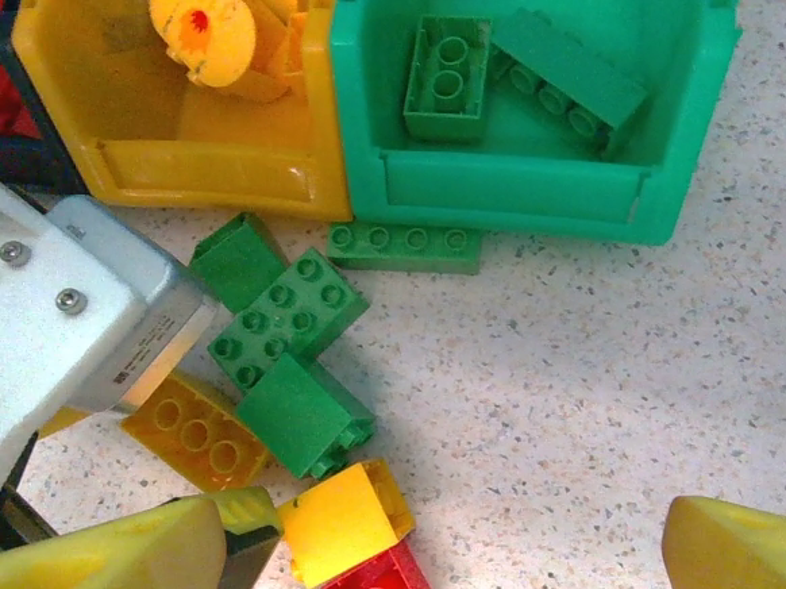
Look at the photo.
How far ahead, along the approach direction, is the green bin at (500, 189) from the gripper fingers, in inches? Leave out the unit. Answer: 5.0
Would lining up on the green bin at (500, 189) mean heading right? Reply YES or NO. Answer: YES
